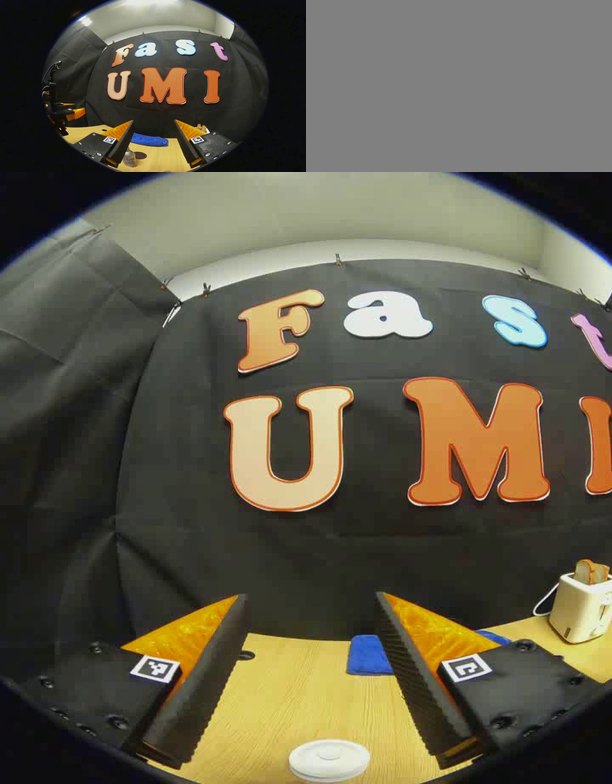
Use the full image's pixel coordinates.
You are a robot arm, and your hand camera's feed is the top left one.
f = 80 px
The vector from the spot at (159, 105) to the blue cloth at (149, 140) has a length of 31 centimeters.
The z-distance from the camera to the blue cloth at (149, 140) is 43 centimeters.
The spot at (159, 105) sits 53 centimeters from the camera.
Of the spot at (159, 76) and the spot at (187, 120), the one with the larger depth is the spot at (159, 76).
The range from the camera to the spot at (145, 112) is 54 centimeters.
